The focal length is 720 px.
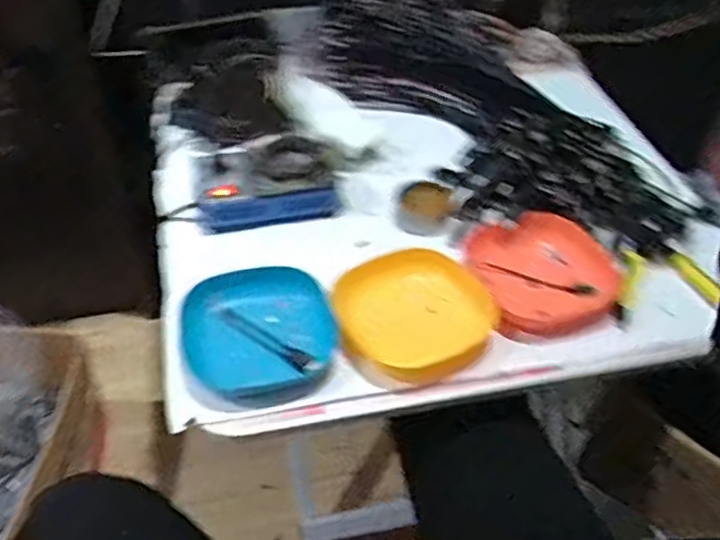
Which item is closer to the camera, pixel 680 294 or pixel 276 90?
pixel 680 294

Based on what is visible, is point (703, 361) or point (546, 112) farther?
point (546, 112)

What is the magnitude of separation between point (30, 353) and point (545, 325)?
71.7 centimetres

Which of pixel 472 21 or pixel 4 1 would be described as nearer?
pixel 4 1

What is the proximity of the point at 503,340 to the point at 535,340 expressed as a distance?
0.106 ft

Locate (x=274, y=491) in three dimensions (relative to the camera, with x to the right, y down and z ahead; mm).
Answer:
(-134, 345, 1118)

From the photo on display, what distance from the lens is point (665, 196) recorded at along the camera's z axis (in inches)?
31.87

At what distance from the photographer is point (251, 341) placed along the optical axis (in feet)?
2.199

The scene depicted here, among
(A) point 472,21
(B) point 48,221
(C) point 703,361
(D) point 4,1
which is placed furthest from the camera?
(B) point 48,221

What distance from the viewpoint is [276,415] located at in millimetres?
612

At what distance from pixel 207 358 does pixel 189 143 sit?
13.12 inches

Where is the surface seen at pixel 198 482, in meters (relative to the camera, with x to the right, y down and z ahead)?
(-0.251, 0.331, 1.118)

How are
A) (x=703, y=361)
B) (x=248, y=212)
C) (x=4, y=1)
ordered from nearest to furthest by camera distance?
(x=703, y=361) < (x=248, y=212) < (x=4, y=1)

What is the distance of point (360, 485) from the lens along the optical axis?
111.7cm

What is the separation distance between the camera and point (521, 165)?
31.30 inches

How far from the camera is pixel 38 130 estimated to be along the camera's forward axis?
990 millimetres

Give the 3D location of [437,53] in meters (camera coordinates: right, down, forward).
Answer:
(0.106, -0.296, 0.988)

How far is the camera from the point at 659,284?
727mm

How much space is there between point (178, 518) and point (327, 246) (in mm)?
307

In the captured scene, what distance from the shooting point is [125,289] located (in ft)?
4.046

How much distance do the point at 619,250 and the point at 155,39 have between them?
2.054 feet

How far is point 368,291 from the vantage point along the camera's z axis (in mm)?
704

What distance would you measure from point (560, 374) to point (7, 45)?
76.1 cm
